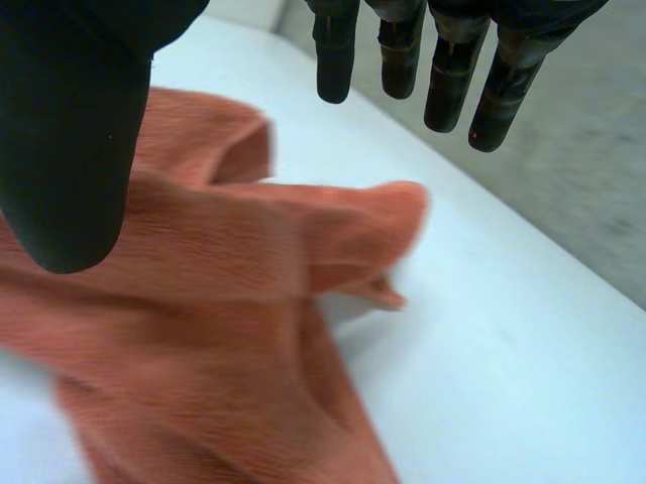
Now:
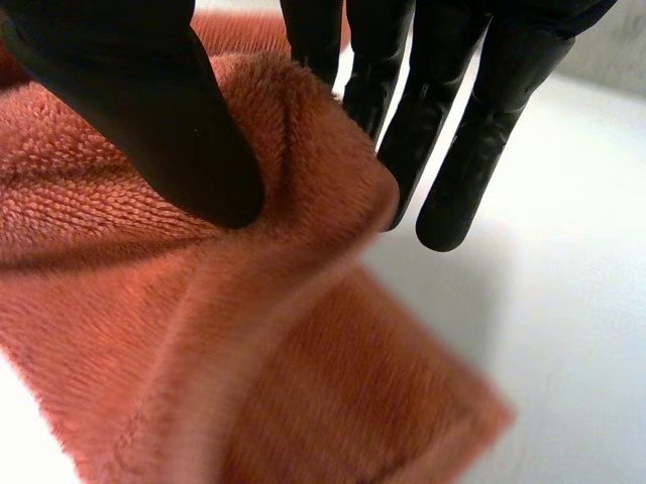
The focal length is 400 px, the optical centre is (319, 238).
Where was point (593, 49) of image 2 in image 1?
[585, 231]
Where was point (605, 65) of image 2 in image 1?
[591, 246]
